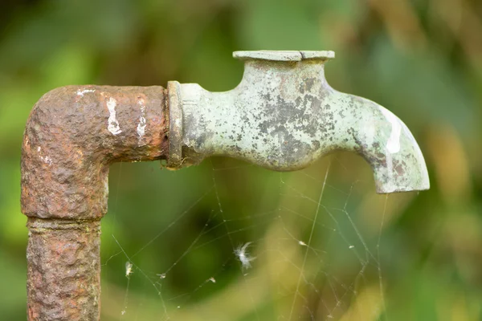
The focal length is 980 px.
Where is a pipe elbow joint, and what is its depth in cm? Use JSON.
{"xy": [87, 145], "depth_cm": 34.7}
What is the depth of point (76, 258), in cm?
34.9
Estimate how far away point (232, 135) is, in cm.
35.5
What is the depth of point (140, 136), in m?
0.35
